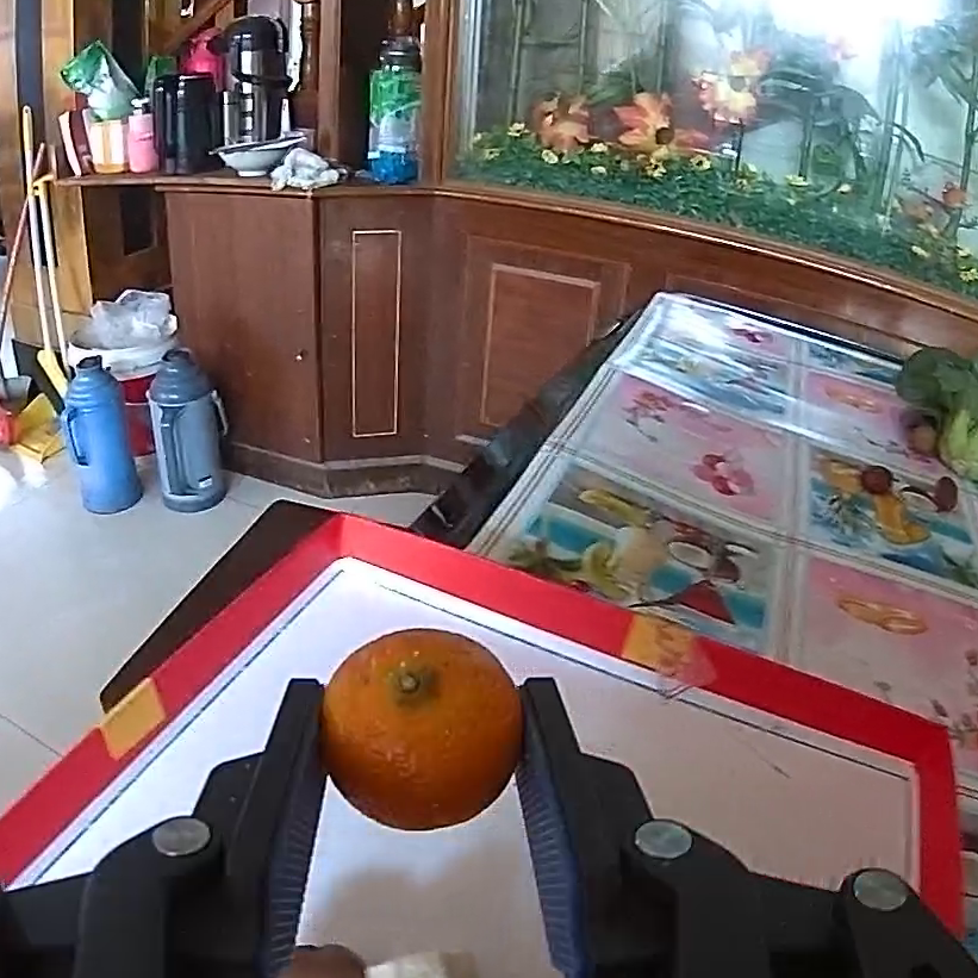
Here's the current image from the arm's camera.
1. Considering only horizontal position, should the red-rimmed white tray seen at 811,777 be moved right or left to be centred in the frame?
Left
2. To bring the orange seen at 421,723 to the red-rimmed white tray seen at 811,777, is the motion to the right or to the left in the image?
Right
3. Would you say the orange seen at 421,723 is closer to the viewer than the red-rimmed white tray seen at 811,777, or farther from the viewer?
Closer
